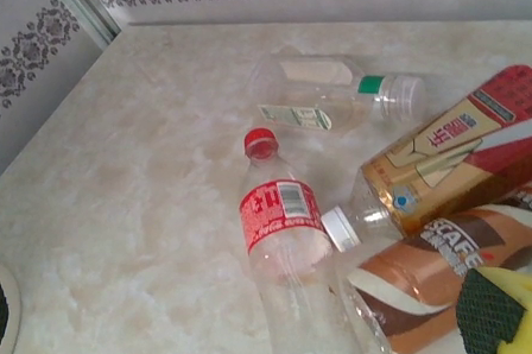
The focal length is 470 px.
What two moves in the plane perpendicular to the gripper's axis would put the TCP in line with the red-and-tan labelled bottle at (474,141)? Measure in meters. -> Move 0.160 m to the right and 0.076 m down.
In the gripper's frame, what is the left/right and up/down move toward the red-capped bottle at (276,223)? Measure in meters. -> The in-plane displacement from the gripper axis to the red-capped bottle at (276,223) amounts to 0.033 m to the right and 0.145 m down.
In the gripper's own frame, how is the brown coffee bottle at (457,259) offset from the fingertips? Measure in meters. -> The TCP reaches the brown coffee bottle at (457,259) after a tool-frame translation of 0.132 m to the right, 0.121 m down and 0.138 m forward.
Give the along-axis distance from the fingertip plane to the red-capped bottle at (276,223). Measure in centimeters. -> 20.1 cm ahead.
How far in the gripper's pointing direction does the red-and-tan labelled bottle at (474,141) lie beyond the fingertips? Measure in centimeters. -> Approximately 19.8 cm.
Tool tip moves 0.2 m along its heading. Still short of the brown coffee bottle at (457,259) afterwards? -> No.
